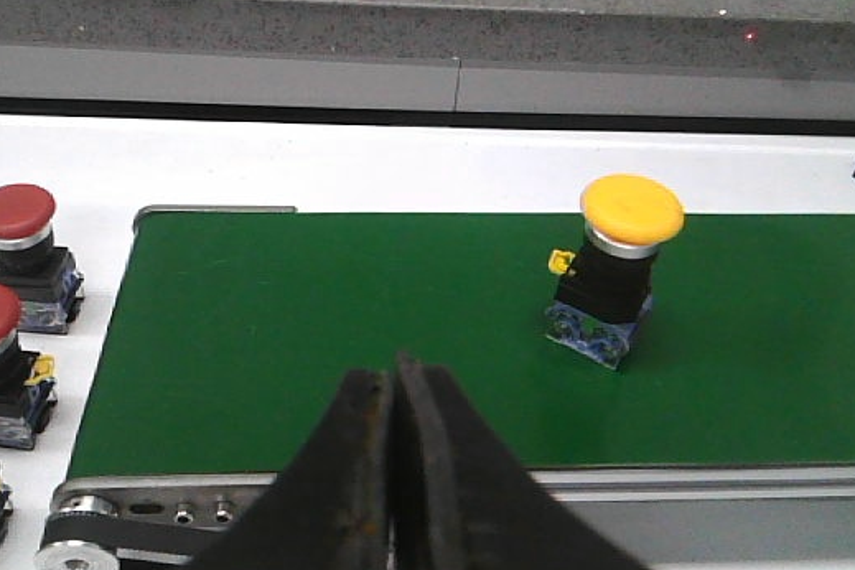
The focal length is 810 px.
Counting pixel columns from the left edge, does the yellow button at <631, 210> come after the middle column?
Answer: yes
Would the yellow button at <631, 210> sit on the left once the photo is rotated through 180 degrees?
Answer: yes
